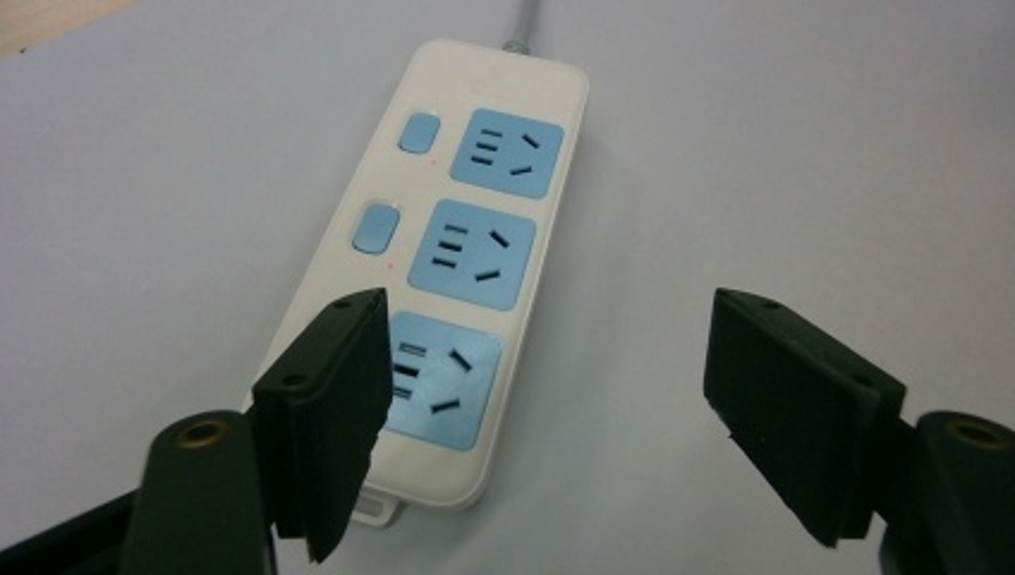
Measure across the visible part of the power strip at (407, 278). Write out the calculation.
True size ≈ 7.0 cm
Endpoints: (316, 254), (529, 310)
Size in pixels = √((529 - 316)² + (310 - 254)²) = 220 px
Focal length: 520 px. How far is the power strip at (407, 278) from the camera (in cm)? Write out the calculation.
Distance = focal length · true size / size in pixels = 520 · 7.0 / 220 = 16.5 cm
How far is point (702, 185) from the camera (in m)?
0.22
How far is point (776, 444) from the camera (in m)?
0.08
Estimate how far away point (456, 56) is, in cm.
20.3
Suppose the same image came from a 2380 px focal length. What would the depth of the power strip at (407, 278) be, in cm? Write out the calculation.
Distance = focal length · true size / size in pixels = 2380 · 7.0 / 220 = 75.7 cm
